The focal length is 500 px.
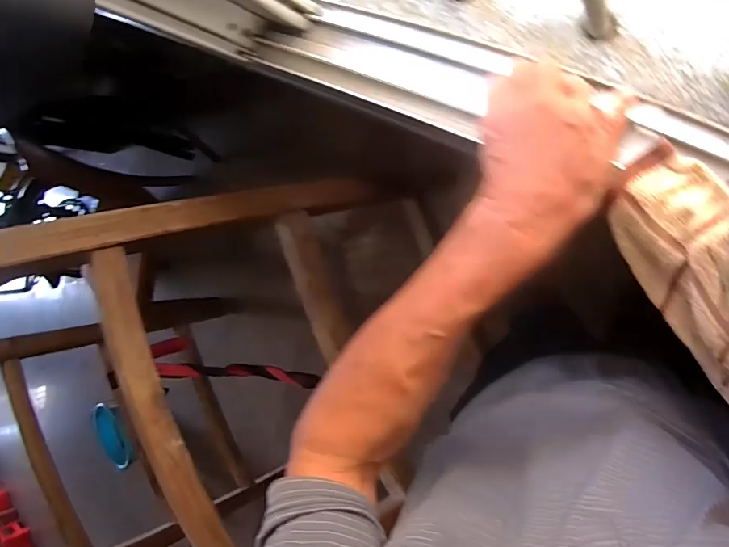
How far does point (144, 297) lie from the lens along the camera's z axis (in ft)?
4.999

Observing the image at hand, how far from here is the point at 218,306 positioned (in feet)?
6.134

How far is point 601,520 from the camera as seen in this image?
23.0 cm

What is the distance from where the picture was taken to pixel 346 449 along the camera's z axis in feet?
1.054

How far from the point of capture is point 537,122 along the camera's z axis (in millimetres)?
285

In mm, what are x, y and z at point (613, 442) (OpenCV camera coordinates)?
(160, 122, 297)

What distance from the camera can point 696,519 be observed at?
0.725 feet

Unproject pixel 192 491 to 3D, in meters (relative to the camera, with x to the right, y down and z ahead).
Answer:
(-0.211, 0.246, 0.507)

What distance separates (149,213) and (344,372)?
388 mm

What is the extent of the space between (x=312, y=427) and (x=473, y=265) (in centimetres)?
15.6

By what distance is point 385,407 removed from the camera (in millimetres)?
317

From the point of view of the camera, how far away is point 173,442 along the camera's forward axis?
518mm

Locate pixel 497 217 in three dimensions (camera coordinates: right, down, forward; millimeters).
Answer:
(80, -34, 290)

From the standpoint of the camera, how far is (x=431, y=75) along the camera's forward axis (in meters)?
0.384
